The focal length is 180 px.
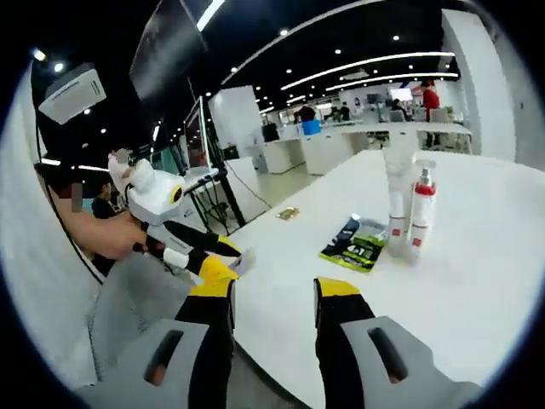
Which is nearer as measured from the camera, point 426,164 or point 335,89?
point 426,164

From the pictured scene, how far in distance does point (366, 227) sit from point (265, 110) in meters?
5.74

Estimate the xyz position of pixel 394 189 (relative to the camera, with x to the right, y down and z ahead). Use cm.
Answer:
(20.1, -1.9, 25.2)

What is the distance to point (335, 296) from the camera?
81mm

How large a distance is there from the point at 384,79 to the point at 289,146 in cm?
415.4

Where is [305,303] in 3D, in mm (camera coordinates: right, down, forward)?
(49, 162, 249)

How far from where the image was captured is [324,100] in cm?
518.7

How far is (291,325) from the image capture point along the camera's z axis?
0.22 meters

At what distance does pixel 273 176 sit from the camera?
3.86 metres

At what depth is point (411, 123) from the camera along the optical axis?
2121mm

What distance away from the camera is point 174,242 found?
0.20m

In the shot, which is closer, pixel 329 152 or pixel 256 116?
pixel 329 152

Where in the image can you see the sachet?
(241,261)

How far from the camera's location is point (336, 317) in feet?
0.21

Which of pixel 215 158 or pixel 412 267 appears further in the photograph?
pixel 215 158

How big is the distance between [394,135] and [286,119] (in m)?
4.02

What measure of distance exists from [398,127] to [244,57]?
3.21 metres

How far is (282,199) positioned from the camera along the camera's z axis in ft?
8.50
